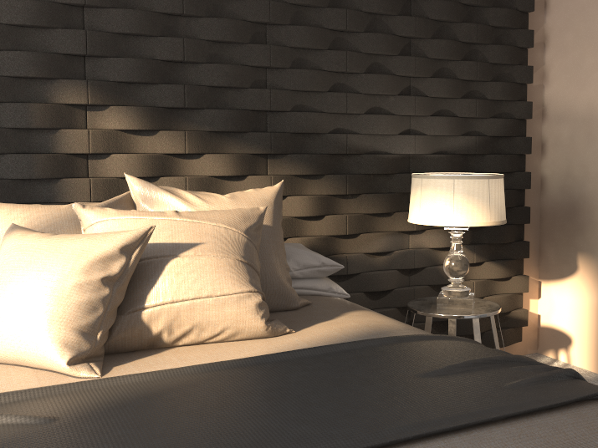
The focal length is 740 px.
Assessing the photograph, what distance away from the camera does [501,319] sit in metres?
4.14

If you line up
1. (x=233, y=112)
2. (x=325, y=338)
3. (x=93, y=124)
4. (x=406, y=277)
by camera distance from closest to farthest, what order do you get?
(x=325, y=338) < (x=93, y=124) < (x=233, y=112) < (x=406, y=277)

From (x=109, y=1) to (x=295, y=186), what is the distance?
3.76ft

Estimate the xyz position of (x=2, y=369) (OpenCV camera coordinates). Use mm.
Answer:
(-795, 393, 2061)

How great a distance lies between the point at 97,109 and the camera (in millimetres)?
3115

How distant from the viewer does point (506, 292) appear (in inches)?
163

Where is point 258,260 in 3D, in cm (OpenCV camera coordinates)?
(-14, 12, 249)

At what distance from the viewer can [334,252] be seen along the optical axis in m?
3.64

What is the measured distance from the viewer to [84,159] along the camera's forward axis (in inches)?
123

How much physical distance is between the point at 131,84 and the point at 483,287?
7.05 ft

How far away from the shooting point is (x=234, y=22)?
10.8ft

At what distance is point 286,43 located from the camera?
343cm

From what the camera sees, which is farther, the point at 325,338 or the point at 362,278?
the point at 362,278

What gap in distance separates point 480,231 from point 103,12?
2227 mm

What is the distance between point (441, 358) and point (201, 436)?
0.79m

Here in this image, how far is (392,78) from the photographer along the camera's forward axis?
367 centimetres

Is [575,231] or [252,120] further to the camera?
[575,231]

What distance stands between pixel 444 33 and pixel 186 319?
2.33m

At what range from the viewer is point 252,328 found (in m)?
2.29

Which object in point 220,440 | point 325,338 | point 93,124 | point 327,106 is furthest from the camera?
point 327,106

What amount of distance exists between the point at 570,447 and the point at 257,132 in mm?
2176

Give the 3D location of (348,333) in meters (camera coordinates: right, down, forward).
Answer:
(0.16, 0.35, 2.38)
